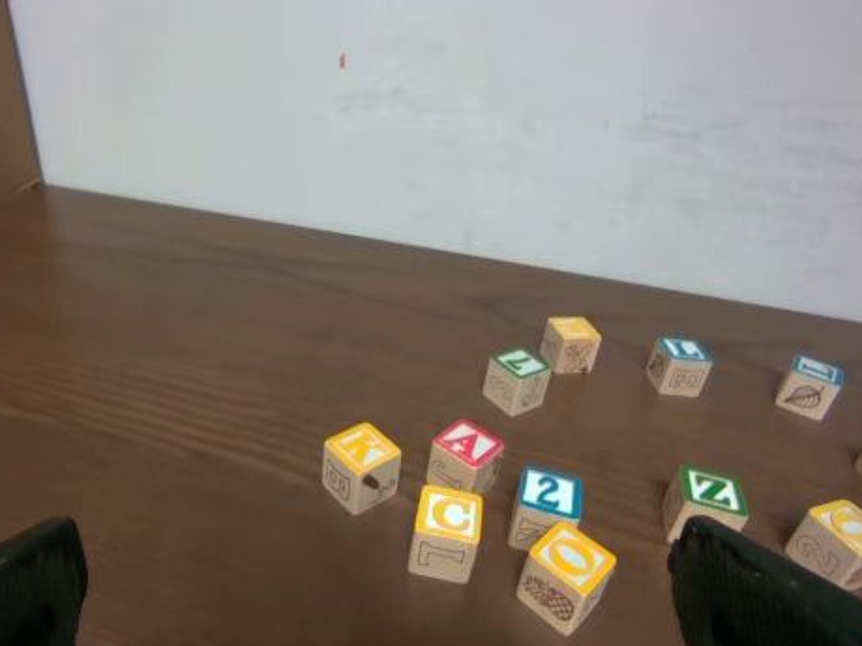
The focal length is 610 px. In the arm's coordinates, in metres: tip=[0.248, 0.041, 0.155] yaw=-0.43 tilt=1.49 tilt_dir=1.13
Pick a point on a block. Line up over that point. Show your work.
Block: at (570, 562)
Going straight down, the gripper lands: below the image
Gap right in the image ≈ 0.100 m
Gap up in the image ≈ 0.113 m
Image right, in the arm's axes = (cos(yaw), sin(yaw)) = (cos(-0.43), sin(-0.43)) = (0.909, -0.417)
Image up, in the arm's axes = (-sin(yaw), cos(yaw)) = (0.417, 0.909)
Move = gap right × image right + gap up × image up = 0.100 × (0.909, -0.417) + 0.113 × (0.417, 0.909) = (0.138, 0.061) m
Target = tip + move = (0.248, 0.041) + (0.138, 0.061) = (0.386, 0.102) m
Distance to move = √(0.138² + 0.061²) = 0.151 m
Lined up already (within 0.02 m)? 0.151 ≥ 0.02, so no
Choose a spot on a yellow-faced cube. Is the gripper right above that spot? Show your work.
Yellow-faced cube: at (570, 345)
Going straight down, the gripper lands: below the image
Gap right in the image ≈ 0.153 m
Gap up in the image ≈ 0.304 m
Image right, in the arm's axes = (cos(yaw), sin(yaw)) = (cos(-0.43), sin(-0.43)) = (0.909, -0.417)
Image up, in the arm's axes = (-sin(yaw), cos(yaw)) = (0.417, 0.909)
Move = gap right × image right + gap up × image up = 0.153 × (0.909, -0.417) + 0.304 × (0.417, 0.909) = (0.266, 0.213) m
Target = tip + move = (0.248, 0.041) + (0.266, 0.213) = (0.514, 0.254) m
Distance to move = √(0.266² + 0.213²) = 0.341 m
Lined up (within 0.02 m)? 0.341 ≥ 0.02, so no
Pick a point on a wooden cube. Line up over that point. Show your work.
Wooden cube: at (842, 543)
Going straight down, the gripper lands: below the image
Gap right in the image ≈ 0.238 m
Gap up in the image ≈ 0.132 m
Image right, in the arm's axes = (cos(yaw), sin(yaw)) = (cos(-0.43), sin(-0.43)) = (0.909, -0.417)
Image up, in the arm's axes = (-sin(yaw), cos(yaw)) = (0.417, 0.909)
Move = gap right × image right + gap up × image up = 0.238 × (0.909, -0.417) + 0.132 × (0.417, 0.909) = (0.271, 0.021) m
Target = tip + move = (0.248, 0.041) + (0.271, 0.021) = (0.519, 0.062) m
Distance to move = √(0.271² + 0.021²) = 0.272 m
Lined up already (within 0.02 m)? 0.272 ≥ 0.02, so no
